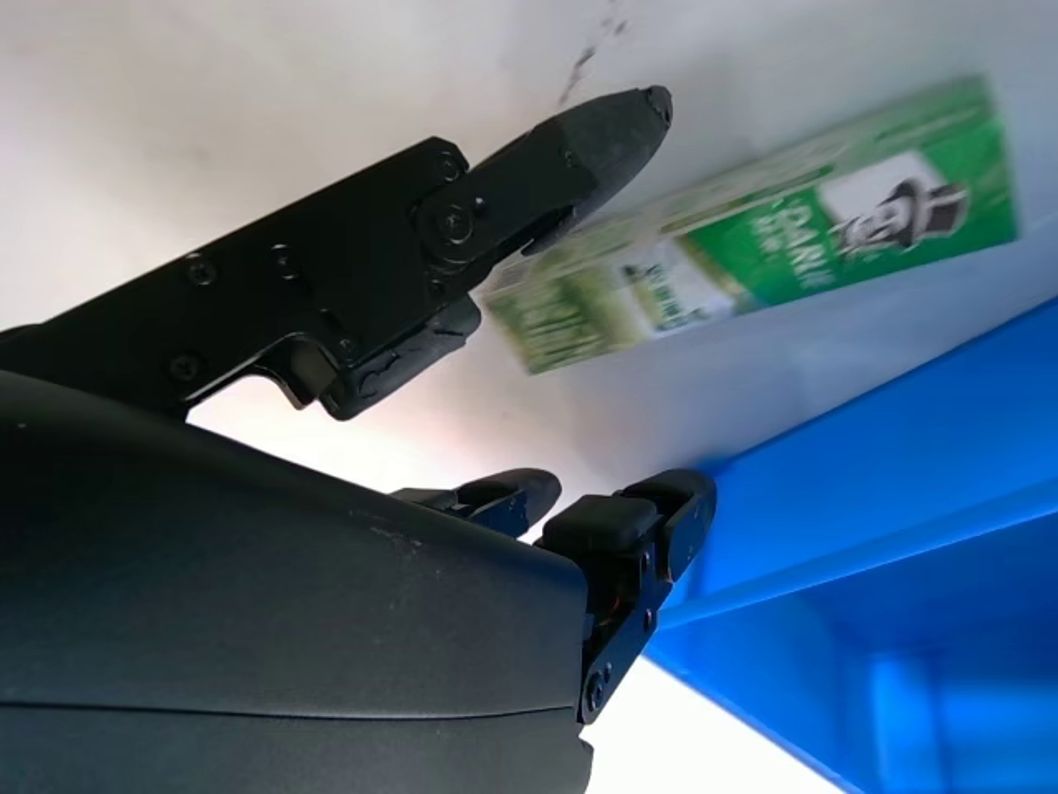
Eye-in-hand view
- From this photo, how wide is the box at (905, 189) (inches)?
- About 1.6in.
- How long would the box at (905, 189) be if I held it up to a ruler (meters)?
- Roughly 0.136m.
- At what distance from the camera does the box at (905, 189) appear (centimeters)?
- 15.2cm, roughly.
